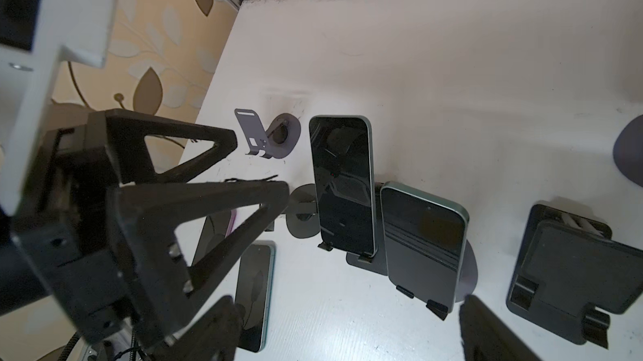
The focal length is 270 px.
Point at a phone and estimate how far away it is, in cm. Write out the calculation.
Position in the image: (340, 135)
Edge pixels: (339, 116), (348, 252)
Span in the image = sqrt((348 - 339)**2 + (252 - 116)**2) = 136 px
True span ~ 14.6 cm
Distance from the camera = focal length * true span / span in the image = 270 * 14.6 / 136 = 29.0 cm
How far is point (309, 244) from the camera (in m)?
0.433
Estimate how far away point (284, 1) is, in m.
0.639
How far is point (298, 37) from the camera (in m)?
0.582
